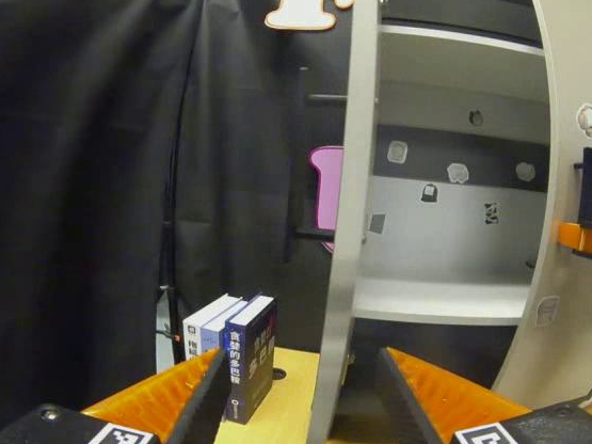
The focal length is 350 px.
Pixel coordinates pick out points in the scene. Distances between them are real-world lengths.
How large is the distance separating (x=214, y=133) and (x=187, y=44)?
264 millimetres

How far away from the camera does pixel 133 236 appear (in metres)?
0.681

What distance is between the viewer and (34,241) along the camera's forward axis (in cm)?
46.1

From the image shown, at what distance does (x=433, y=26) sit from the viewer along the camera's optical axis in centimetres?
59.7

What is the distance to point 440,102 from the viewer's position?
2.079 ft

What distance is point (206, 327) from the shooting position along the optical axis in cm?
51.8

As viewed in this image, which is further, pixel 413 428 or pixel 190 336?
pixel 190 336

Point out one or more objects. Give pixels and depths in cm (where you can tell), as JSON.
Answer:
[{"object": "shelf", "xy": [444, 301], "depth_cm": 49.5}, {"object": "black handle", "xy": [590, 184]}, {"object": "white cabinet", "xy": [444, 82], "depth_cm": 59.2}]

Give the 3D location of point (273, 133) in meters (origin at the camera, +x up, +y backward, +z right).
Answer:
(0.230, -0.761, -0.052)

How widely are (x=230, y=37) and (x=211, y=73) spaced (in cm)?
12.3

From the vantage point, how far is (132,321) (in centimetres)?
70.5

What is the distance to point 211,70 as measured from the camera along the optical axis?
2.355ft

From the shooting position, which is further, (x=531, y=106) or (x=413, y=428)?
(x=531, y=106)

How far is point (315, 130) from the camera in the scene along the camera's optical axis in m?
0.746

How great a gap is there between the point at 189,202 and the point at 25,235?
391mm

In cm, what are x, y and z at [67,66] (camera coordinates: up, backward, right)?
(29.1, -42.5, -39.1)

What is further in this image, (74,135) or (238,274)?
(238,274)

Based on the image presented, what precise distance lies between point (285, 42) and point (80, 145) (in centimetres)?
53.5
